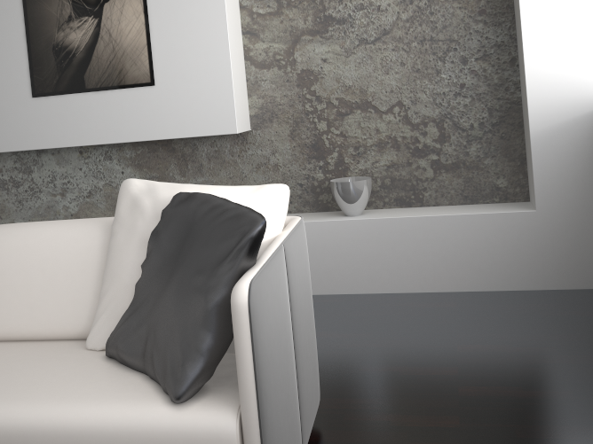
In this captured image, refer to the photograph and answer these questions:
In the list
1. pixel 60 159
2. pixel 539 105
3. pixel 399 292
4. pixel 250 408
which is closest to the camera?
pixel 250 408

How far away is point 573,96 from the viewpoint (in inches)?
148

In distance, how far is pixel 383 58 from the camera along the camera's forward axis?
4.15 metres

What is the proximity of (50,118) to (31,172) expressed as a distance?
529 mm

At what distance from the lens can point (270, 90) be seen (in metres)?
4.30

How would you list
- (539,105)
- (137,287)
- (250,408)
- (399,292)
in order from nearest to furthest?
(250,408) < (137,287) < (539,105) < (399,292)

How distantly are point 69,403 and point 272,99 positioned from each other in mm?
2708

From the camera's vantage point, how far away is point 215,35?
158 inches

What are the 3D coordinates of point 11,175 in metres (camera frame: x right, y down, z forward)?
(-1.75, -0.28, 4.70)

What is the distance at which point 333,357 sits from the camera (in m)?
3.21

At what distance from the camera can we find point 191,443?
1782mm

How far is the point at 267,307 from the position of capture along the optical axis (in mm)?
1861

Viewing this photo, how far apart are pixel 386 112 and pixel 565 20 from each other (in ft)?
3.27

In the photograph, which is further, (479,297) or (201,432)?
(479,297)

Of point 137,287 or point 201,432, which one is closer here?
point 201,432

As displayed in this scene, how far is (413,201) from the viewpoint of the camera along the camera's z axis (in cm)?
427

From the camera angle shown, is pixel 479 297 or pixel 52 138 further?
pixel 52 138

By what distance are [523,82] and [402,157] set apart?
2.39 feet

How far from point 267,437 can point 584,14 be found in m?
2.76

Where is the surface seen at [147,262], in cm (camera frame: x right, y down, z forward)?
(-41, 11, 218)

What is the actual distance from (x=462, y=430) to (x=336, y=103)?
2176 millimetres

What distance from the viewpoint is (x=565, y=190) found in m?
3.84

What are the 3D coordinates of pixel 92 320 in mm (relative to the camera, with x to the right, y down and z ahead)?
(-617, 297, 2383)
